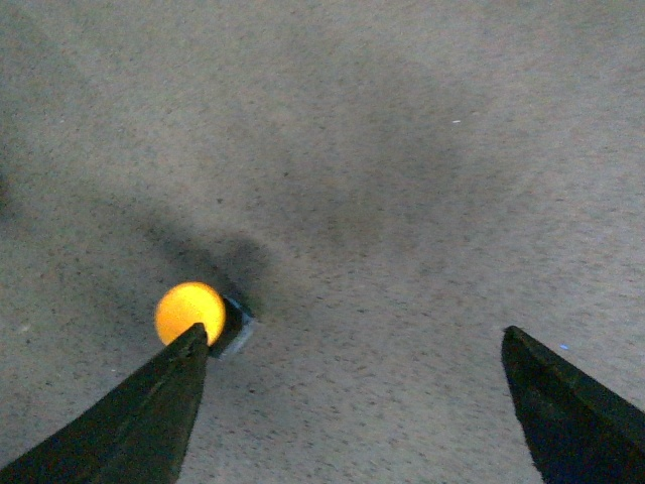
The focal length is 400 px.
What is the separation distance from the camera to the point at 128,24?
1.228ft

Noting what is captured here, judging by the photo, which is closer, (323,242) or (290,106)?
(323,242)

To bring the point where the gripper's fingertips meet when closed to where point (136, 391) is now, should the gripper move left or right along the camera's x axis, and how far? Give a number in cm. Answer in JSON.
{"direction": "left", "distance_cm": 4.2}

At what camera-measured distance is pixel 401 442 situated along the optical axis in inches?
9.75

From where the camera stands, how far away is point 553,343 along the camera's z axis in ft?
0.844

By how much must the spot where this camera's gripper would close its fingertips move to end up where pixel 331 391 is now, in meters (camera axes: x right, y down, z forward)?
(-0.003, 0.072, 0.160)

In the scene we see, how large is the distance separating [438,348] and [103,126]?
0.324 m

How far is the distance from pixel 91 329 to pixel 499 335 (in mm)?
286

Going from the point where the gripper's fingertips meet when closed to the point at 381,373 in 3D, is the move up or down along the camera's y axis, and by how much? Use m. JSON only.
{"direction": "down", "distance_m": 0.060}

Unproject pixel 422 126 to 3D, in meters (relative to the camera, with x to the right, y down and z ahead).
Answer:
(0.078, -0.095, 0.315)

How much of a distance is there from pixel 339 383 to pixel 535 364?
7.52 inches

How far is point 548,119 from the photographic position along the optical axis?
0.307 metres

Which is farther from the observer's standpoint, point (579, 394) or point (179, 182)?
point (179, 182)

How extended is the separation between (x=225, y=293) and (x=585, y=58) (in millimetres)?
339

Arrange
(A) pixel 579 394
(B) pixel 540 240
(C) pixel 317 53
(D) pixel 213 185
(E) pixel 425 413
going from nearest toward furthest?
(A) pixel 579 394 → (E) pixel 425 413 → (B) pixel 540 240 → (D) pixel 213 185 → (C) pixel 317 53

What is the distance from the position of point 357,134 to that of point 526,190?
5.23 inches

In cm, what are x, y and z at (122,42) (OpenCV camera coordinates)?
(-18.6, -18.9, 36.8)

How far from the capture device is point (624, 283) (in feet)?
0.868

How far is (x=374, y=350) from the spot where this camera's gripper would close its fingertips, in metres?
0.174

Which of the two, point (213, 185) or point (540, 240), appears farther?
point (213, 185)

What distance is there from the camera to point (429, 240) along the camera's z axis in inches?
11.24

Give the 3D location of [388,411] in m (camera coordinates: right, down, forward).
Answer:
(0.042, 0.105, 0.254)

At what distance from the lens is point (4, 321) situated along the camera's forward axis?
0.299 m

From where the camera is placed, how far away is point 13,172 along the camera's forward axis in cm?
33.5

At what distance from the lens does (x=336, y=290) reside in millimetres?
281

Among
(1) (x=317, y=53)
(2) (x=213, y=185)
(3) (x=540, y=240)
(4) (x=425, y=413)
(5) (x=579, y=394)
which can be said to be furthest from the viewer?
(1) (x=317, y=53)

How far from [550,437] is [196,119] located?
330 mm
